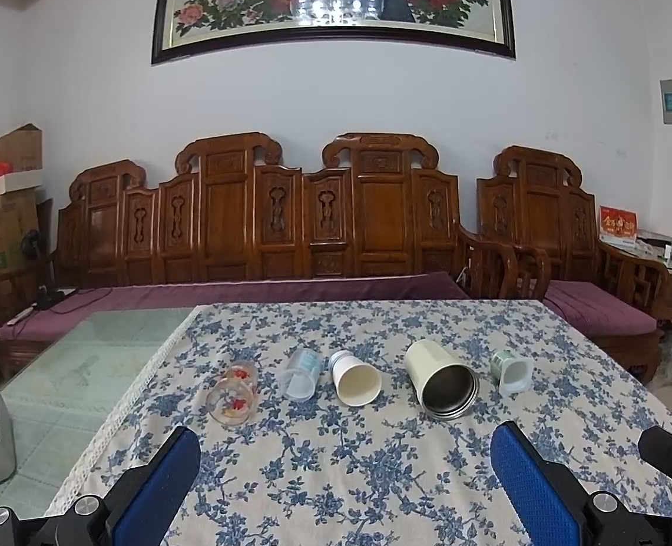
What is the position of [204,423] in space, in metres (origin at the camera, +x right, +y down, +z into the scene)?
(-0.200, 0.219, 0.483)

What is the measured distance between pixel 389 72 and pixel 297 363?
1513 millimetres

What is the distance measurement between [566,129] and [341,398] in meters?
1.865

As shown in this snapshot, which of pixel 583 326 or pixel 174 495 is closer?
pixel 174 495

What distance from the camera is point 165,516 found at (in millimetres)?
76

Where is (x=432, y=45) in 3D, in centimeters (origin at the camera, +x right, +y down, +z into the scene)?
(45.1, -114.2, 148.5)

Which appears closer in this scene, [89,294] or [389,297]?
[389,297]

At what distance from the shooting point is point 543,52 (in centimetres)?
144.7

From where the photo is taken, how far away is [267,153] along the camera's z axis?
1.594 m

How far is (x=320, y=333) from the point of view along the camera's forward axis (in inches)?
30.88

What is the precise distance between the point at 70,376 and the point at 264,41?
63.40 inches

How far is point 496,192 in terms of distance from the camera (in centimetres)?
159.4

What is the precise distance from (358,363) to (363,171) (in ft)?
4.035

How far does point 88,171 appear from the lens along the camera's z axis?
1.592m

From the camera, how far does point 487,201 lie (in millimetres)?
1603

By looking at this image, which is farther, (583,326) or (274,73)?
(274,73)

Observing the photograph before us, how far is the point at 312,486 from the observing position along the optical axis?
369 mm

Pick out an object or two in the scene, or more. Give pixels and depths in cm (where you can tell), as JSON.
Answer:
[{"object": "glass", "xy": [231, 401]}, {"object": "paper cup", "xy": [356, 377], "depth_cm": 53.0}, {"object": "carved wooden bench", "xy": [288, 232], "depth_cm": 161.8}, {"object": "floral tablecloth", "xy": [359, 485], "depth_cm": 37.1}, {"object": "steel cup", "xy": [443, 379], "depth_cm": 50.5}, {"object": "small white cup", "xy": [507, 373], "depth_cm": 53.6}]
